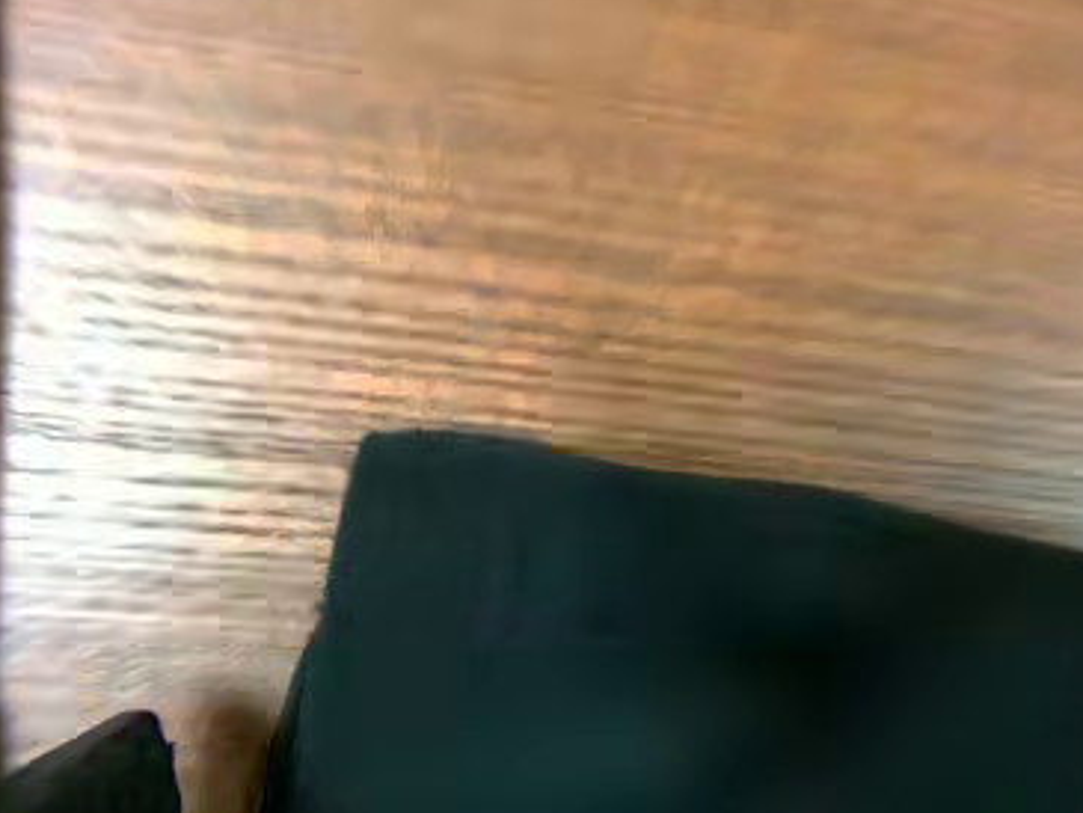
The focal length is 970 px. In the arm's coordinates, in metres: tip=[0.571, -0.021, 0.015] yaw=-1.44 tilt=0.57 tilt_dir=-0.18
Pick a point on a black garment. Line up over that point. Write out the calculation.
Black garment: at (710, 713)
Spot straight below the gripper: (607, 715)
Offset right in the image: about 0.013 m
Offset up in the image: about -0.001 m
Image right, in the arm's axes = (cos(yaw), sin(yaw)) = (cos(-1.44), sin(-1.44)) = (0.130, -0.991)
Image up, in the arm's axes = (-sin(yaw), cos(yaw)) = (0.991, 0.130)
Move = offset right * image right + offset up * image up = 0.013 * (0.130, -0.991) + (-0.001) * (0.991, 0.130) = (0.001, -0.013) m
New position = tip + move = (0.571, -0.021) + (0.001, -0.013) = (0.572, -0.034) m
Length of the move = sqrt(0.001^2 + (-0.013)^2) = 0.013 m
Lined up to begin with (within 0.02 m)? 0.013 < 0.02, so yes
